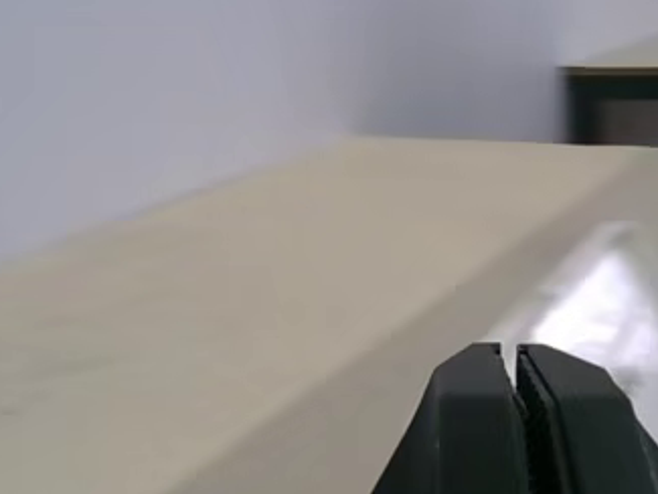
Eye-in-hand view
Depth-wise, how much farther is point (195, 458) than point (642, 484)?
approximately 275mm

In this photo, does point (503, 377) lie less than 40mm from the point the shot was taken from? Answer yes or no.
no

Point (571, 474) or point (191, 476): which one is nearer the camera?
point (571, 474)

